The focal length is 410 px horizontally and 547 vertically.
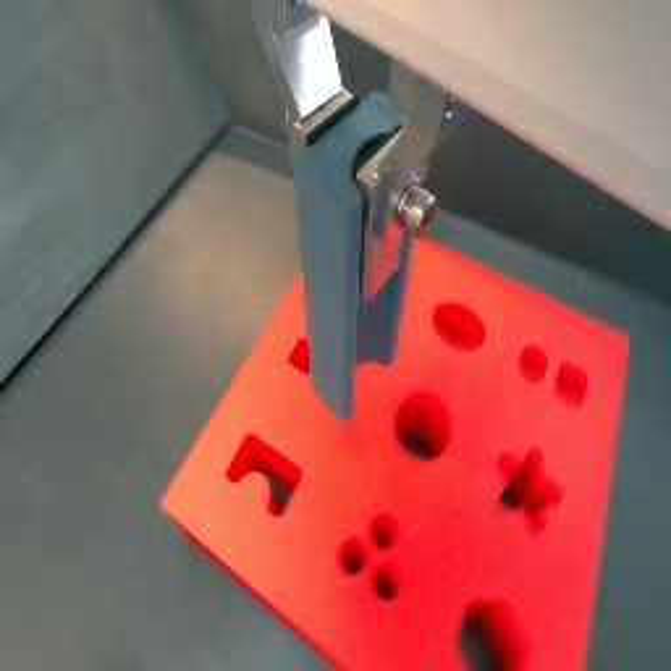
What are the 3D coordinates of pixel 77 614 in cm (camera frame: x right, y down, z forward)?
(-16.2, 13.5, 26.1)

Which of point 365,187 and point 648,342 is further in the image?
point 648,342

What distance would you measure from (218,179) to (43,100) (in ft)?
0.536

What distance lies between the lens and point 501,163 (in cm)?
35.9

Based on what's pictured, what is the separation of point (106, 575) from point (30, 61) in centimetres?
34.4

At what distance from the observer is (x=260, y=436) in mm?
259

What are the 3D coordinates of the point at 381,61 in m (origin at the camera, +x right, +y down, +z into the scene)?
(0.047, -0.182, 0.361)

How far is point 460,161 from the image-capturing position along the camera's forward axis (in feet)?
1.235

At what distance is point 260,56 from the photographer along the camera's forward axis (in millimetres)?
421

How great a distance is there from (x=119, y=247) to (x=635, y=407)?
1.518 ft

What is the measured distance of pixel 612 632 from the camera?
0.247m

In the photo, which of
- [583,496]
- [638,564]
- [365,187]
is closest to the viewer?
[365,187]

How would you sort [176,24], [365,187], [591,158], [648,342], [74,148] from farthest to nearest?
[176,24] → [74,148] → [648,342] → [365,187] → [591,158]

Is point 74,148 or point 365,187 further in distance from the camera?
point 74,148

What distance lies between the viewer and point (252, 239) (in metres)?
0.403

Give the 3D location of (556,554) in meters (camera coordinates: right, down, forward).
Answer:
(0.125, 0.090, 0.222)

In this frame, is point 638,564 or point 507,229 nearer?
point 638,564

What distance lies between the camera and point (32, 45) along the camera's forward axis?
369 millimetres

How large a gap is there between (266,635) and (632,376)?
0.313m

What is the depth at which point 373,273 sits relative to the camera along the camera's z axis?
133 millimetres

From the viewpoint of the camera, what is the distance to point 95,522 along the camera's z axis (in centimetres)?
28.6

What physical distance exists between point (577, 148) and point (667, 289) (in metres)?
0.375

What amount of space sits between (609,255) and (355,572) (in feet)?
0.982
